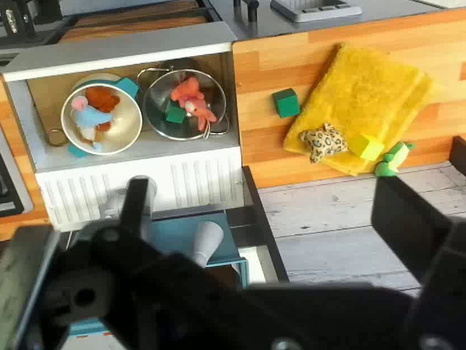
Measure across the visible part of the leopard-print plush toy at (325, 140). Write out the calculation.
Physical size ≈ 5.0 cm
Edges: (309, 147), (340, 134)
Apparent size = √((340 − 309)² + (147 − 134)²) = 34 px
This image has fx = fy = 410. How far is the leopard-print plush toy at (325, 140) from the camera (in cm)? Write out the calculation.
Distance from the camera = focal length × physical size / apparent size = 410 × 5.0 / 34 = 60.3 cm
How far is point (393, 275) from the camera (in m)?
0.51
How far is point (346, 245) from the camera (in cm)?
55.8
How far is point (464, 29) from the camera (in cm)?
57.2
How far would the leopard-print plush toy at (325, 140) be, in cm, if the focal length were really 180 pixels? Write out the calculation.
Distance from the camera = focal length × physical size / apparent size = 180 × 5.0 / 34 = 26.5 cm
